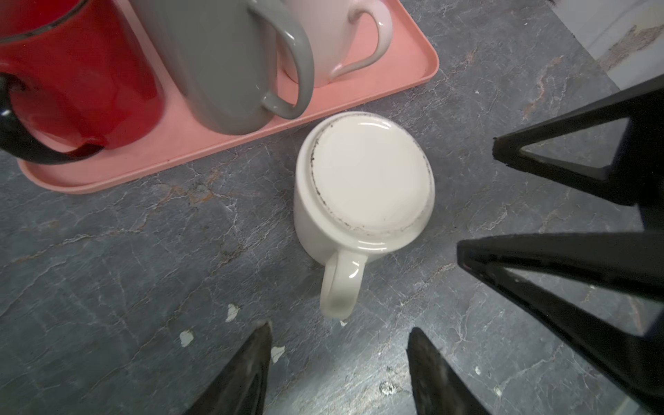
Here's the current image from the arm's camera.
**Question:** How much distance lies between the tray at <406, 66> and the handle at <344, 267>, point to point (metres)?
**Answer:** 0.253

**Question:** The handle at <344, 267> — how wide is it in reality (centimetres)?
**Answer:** 2.0

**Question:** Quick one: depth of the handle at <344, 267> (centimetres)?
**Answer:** 12.1

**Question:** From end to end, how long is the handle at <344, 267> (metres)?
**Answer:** 0.038

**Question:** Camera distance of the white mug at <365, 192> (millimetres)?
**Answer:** 124

